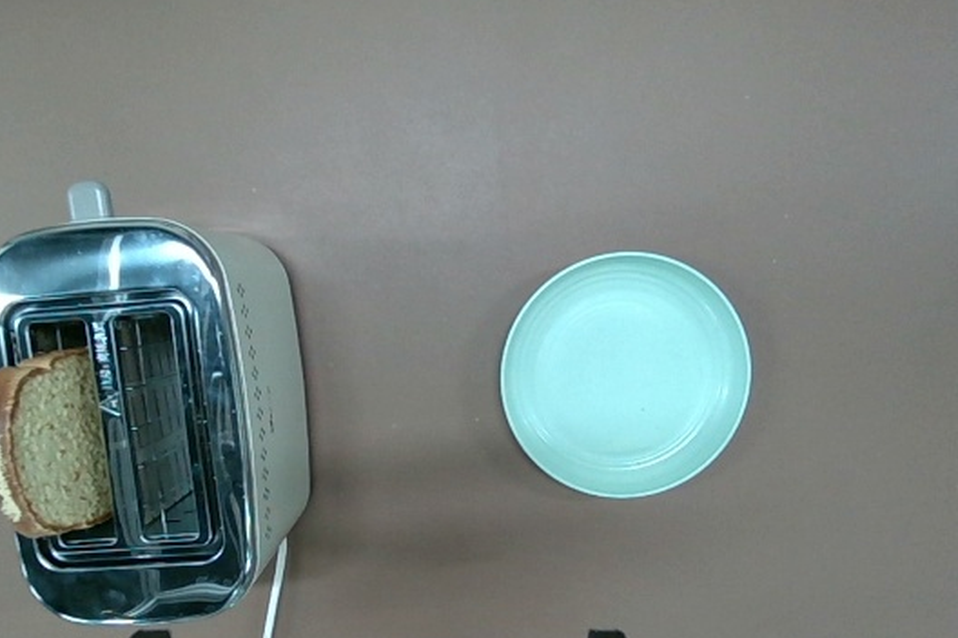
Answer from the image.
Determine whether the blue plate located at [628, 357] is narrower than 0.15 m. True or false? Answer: False
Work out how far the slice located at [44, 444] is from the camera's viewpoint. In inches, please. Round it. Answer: Close to 16 in.
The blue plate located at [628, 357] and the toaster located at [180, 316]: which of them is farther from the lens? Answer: That's the blue plate.
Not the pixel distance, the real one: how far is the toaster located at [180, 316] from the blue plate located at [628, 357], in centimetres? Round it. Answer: I get 35 cm.
